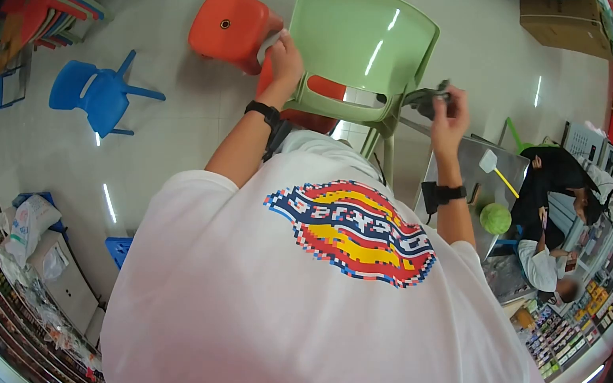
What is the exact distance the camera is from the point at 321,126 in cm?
84.5

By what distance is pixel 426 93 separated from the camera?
1.339 ft

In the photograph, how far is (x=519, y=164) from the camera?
1555 mm

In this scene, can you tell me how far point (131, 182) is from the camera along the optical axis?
145.4cm

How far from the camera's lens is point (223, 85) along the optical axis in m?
1.278

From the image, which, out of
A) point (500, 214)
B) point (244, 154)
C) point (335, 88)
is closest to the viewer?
point (244, 154)

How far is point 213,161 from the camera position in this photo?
1.191 ft

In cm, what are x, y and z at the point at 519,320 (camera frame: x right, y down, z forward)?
(213.4, 127.1, 145.8)

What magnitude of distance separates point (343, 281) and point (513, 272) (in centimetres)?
281.0

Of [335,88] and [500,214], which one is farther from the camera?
[500,214]

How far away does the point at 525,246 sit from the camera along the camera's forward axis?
1618 millimetres

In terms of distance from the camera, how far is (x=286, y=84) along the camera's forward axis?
433mm

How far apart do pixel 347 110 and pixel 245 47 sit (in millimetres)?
638

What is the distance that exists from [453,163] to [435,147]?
0.151 ft

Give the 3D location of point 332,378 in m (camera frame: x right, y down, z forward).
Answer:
(0.016, 0.128, 0.130)

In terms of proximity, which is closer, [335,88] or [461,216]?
[461,216]

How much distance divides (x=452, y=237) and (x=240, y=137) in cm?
41.3

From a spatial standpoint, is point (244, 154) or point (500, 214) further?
point (500, 214)

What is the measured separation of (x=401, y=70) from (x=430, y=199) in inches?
12.41

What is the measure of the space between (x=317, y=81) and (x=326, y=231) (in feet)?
2.315

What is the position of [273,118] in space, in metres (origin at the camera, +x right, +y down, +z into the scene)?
(-0.060, -0.133, 0.426)

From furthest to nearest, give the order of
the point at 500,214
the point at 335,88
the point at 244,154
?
the point at 500,214, the point at 335,88, the point at 244,154

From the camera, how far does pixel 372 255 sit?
0.242m
